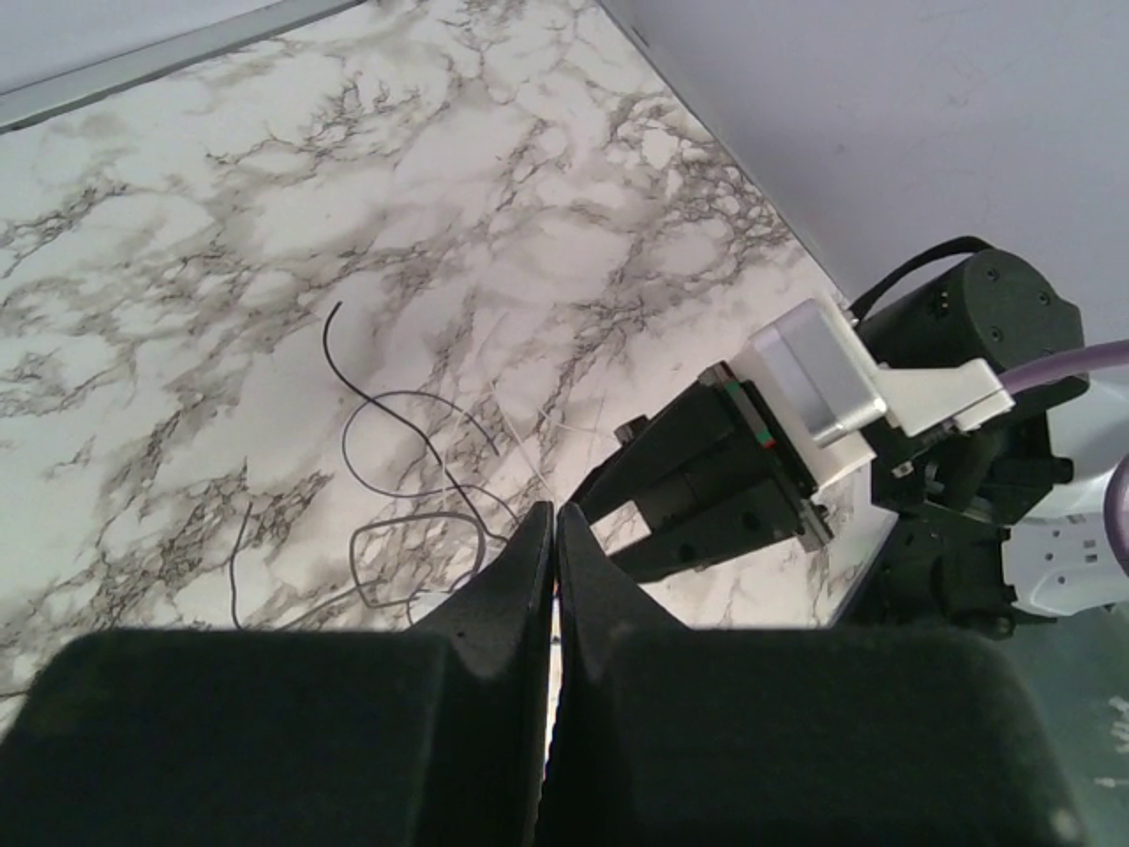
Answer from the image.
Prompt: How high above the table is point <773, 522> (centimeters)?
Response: 30.5 cm

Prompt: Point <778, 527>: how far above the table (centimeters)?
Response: 30.6 cm

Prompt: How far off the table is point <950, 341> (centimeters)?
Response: 34.7 cm

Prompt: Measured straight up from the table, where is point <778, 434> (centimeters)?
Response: 31.3 cm

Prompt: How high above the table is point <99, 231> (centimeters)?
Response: 0.0 cm

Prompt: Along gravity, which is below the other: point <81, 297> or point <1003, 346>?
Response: point <81, 297>

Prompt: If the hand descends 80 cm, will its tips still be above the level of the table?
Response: no

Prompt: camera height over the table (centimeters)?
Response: 50.0 cm

